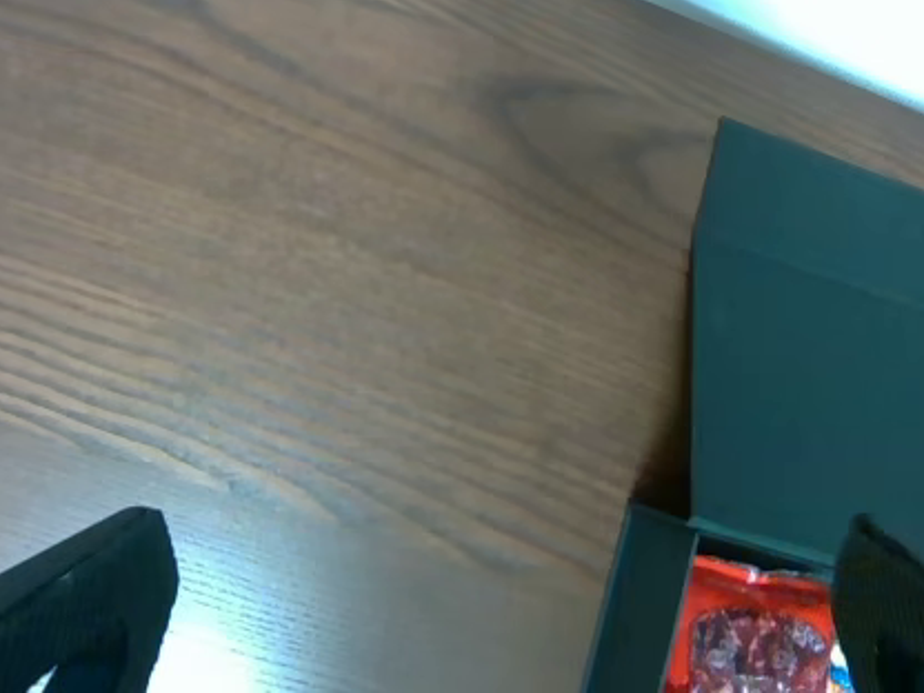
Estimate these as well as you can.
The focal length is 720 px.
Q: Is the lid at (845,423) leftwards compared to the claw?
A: No.
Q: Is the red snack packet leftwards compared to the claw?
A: No.
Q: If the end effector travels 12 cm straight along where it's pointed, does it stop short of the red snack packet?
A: Yes.
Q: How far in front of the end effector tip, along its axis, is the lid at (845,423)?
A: 24.6 cm.
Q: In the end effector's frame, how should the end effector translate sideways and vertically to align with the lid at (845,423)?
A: 18.6 cm right and 16.0 cm down.
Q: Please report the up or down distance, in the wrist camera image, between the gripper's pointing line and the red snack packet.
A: 24.9 cm down.
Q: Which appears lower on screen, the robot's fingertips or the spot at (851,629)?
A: The spot at (851,629).
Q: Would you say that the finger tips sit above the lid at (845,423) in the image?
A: No.
